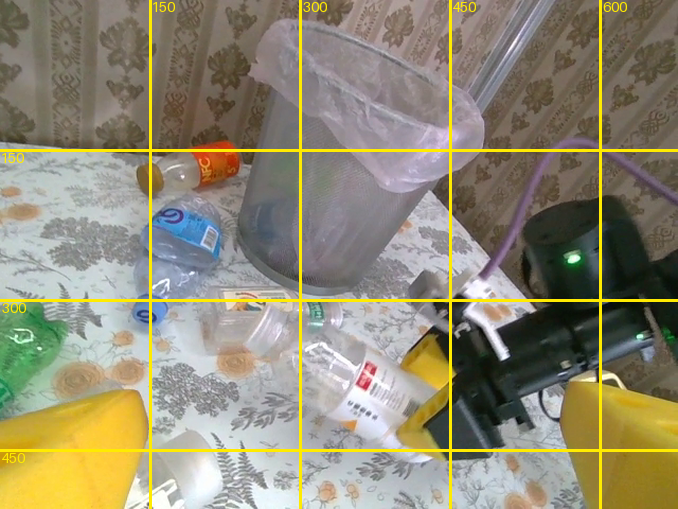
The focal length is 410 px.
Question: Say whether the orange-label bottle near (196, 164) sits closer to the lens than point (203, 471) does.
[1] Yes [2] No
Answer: 2

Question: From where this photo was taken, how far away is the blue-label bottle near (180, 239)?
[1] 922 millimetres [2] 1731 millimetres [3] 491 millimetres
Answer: 3

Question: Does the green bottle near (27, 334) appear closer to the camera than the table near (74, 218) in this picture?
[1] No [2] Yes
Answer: 2

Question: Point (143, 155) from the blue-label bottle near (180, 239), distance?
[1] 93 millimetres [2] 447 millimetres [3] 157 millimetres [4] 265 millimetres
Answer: 4

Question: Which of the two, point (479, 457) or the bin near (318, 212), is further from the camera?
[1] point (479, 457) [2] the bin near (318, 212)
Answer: 2

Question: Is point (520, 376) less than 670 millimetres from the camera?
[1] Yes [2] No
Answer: 1

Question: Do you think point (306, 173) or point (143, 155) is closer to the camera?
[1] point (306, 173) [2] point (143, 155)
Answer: 1

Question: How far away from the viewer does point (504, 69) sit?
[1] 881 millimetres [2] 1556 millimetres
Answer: 1

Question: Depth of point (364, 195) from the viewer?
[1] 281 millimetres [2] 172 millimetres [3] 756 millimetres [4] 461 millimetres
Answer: 4

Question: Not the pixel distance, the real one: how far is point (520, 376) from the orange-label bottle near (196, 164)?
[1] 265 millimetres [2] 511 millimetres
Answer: 2

